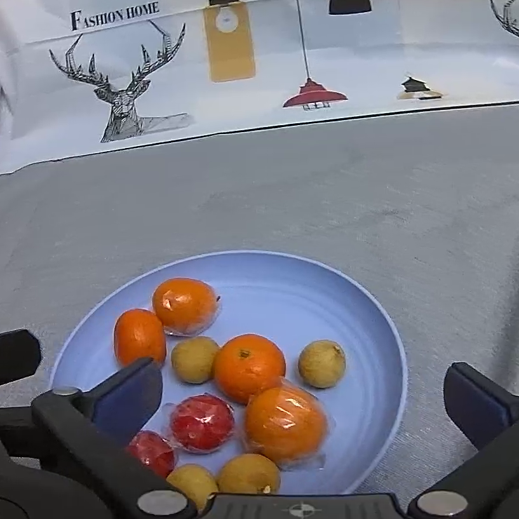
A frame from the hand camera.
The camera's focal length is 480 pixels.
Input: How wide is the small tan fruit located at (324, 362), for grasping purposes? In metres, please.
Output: 0.026 metres
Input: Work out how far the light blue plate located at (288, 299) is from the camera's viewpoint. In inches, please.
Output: 12.1 inches
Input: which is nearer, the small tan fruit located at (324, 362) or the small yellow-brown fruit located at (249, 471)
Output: The small yellow-brown fruit
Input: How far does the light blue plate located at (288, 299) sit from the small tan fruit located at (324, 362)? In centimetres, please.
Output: 6.8 centimetres
